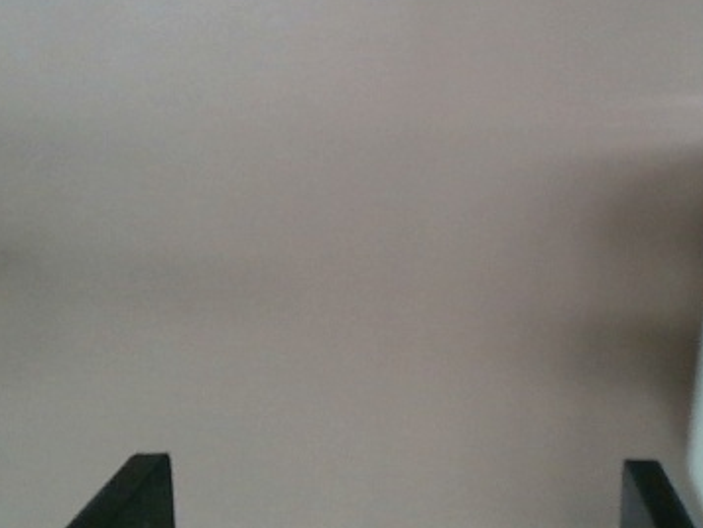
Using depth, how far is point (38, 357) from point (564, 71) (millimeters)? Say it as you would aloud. three hundred ninety-seven millimetres
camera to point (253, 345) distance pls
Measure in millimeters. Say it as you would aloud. five hundred twenty-one millimetres
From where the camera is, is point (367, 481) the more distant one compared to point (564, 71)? yes
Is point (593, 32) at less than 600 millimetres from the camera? yes
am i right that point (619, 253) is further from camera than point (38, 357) no
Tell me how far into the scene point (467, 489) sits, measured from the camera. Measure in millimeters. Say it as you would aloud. five hundred twenty-two millimetres
